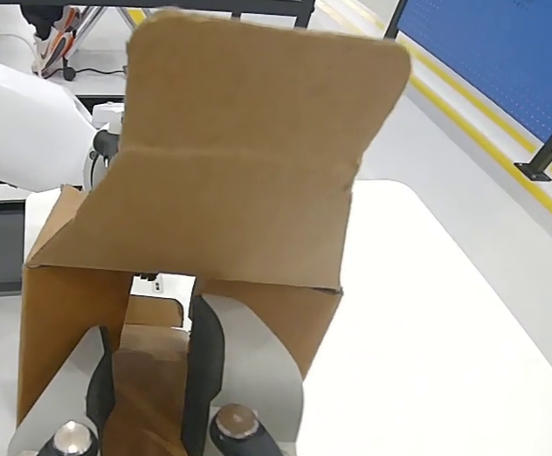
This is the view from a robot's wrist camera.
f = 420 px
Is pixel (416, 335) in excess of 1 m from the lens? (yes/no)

no

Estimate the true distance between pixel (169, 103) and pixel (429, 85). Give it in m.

approx. 2.903 m

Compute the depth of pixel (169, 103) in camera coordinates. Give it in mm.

approx. 73 mm

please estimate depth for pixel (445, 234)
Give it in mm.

approx. 710 mm

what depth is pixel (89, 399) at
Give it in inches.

approx. 3.4 in

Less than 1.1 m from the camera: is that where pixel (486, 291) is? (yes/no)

yes

